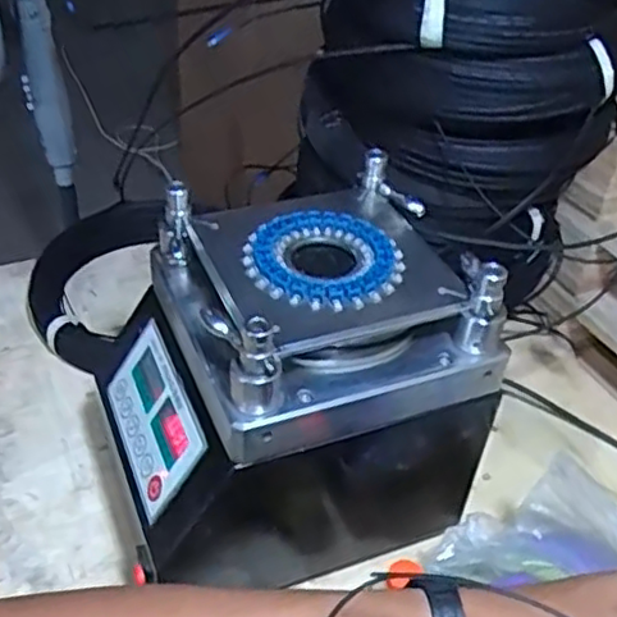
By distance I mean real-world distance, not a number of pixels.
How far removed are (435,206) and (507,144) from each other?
3.99 inches

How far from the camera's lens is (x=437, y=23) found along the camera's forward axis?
0.71m

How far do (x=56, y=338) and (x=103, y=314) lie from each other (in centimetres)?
12.2

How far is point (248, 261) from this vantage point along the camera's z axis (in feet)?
1.85

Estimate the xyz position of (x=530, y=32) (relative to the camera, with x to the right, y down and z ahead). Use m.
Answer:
(0.202, -0.251, 0.713)

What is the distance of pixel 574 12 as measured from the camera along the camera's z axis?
28.38 inches

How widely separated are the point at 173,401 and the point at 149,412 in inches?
1.37

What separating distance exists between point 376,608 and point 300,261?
28.0 cm

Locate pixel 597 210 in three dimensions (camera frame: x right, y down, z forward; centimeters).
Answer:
(37.9, -12.8, 102.6)

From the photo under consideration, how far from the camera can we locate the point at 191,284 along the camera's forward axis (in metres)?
0.61

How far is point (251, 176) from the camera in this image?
143.1 centimetres

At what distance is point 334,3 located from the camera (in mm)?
837

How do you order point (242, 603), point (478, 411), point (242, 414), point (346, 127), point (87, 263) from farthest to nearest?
1. point (87, 263)
2. point (346, 127)
3. point (478, 411)
4. point (242, 414)
5. point (242, 603)

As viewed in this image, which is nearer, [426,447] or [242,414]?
[242,414]

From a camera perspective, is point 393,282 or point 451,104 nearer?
point 393,282

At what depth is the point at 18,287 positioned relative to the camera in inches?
37.51

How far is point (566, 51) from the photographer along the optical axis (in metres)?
0.75

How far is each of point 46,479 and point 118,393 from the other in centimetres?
14.2

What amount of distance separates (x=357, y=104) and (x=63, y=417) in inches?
18.24

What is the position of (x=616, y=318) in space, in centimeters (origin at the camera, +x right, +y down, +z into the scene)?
(41.2, 1.3, 104.4)

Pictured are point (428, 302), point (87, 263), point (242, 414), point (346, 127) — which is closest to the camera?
point (242, 414)

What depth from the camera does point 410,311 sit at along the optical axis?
0.55 metres

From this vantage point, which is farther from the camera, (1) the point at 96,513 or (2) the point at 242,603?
(1) the point at 96,513
